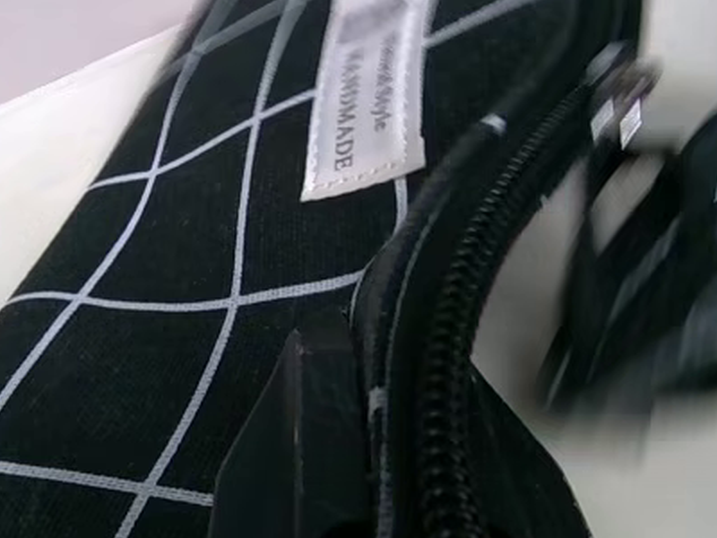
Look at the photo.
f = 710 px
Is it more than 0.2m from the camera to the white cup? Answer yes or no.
I don't see the white cup anywhere in the frame.
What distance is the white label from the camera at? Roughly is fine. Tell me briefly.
Depth: 0.14m.
